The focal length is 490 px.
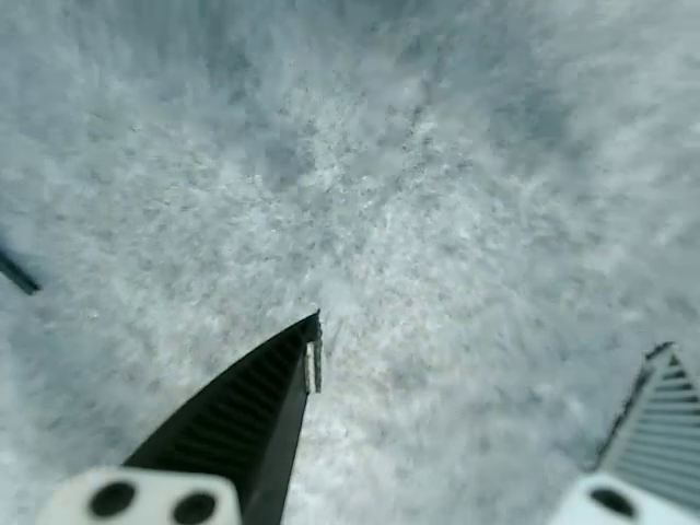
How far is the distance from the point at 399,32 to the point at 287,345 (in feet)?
0.37

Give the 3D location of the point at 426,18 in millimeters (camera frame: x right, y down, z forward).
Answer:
(25, -82, 165)

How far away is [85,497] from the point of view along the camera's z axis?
0.07 m

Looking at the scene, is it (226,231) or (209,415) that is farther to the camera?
(226,231)

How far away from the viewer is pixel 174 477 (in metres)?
0.08

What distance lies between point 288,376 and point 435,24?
0.13 meters

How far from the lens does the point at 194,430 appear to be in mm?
90

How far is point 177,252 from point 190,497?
132 millimetres

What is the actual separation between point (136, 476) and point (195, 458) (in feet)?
0.04

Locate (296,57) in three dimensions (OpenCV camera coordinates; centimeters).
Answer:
(-1.9, -7.2, 17.2)

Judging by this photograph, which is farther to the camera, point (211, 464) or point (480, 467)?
point (480, 467)

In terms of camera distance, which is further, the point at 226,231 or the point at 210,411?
the point at 226,231

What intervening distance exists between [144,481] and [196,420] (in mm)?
18

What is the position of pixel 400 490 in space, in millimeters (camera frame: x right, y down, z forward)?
(21, 94, 207)

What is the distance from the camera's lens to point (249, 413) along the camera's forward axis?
9.7 centimetres

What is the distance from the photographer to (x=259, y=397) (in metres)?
0.10

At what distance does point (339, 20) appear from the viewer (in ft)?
0.55

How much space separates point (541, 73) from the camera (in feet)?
0.55

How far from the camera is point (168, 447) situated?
85 millimetres

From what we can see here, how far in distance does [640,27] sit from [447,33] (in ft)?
0.20

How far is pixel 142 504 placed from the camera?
0.07m
